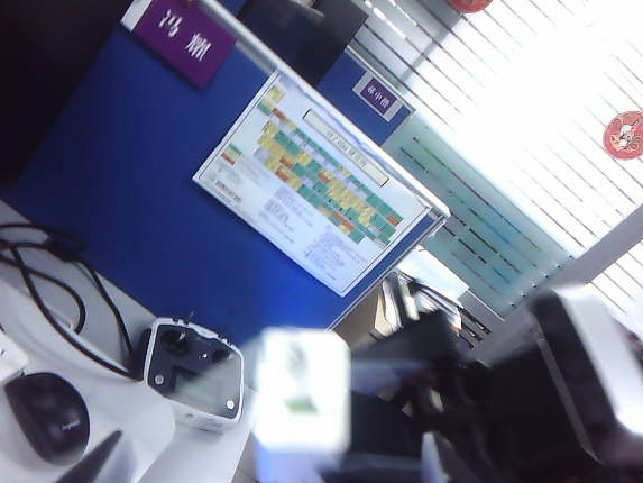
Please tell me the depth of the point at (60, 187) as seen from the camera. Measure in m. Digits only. 0.79
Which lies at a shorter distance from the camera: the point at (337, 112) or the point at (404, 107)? point at (337, 112)
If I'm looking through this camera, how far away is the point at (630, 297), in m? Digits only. 1.97
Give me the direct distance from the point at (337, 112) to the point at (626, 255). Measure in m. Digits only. 1.66
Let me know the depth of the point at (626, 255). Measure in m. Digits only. 1.91
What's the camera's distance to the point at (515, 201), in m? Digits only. 1.90
